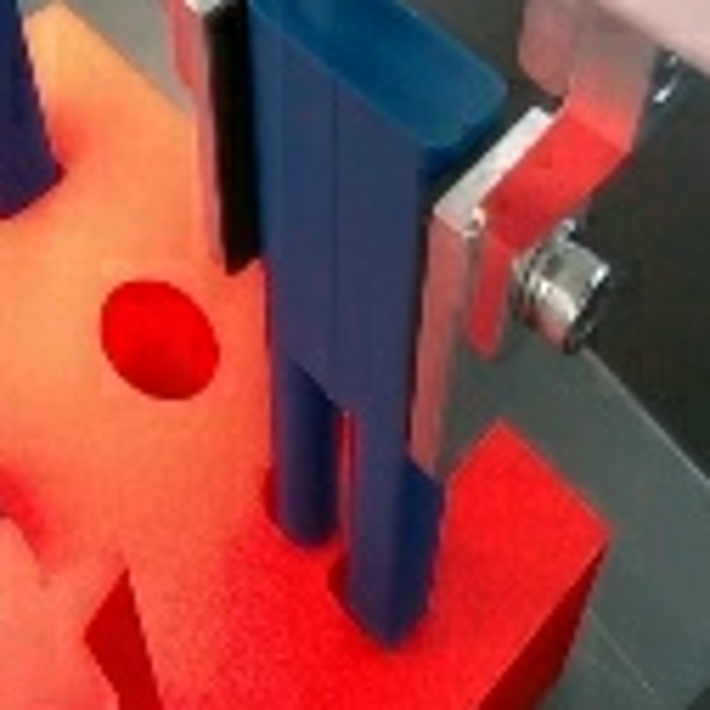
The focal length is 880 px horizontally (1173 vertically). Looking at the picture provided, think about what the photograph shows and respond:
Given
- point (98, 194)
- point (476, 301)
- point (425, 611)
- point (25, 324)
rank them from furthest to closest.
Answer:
point (98, 194), point (25, 324), point (425, 611), point (476, 301)

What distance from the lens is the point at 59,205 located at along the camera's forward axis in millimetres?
255

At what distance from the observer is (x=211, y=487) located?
0.676 feet

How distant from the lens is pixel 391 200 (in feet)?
0.405

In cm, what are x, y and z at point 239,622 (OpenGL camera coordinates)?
(-2.5, -4.4, -18.8)

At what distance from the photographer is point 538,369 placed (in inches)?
11.49

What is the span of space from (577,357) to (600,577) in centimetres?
6.3

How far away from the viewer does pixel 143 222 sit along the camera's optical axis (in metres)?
0.252

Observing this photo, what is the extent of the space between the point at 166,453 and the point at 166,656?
41mm

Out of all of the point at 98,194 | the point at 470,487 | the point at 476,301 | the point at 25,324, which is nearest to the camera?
the point at 476,301

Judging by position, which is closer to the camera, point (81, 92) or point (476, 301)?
point (476, 301)

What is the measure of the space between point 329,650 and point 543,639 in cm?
5.0

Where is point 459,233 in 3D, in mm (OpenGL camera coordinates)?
(13, 11, -113)

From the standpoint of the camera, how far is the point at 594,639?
0.242 m

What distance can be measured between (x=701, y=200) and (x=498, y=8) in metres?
0.085

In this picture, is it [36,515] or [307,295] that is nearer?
[307,295]

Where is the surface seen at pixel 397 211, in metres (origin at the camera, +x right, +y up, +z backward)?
(0.006, 0.014, -0.124)

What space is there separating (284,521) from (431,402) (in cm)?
7.2

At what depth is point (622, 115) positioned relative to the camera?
10.2 centimetres

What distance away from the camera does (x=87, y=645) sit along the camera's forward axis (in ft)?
0.424

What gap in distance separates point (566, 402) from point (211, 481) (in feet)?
0.422

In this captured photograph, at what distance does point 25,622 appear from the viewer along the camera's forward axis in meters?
0.130

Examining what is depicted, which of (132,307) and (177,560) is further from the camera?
(132,307)
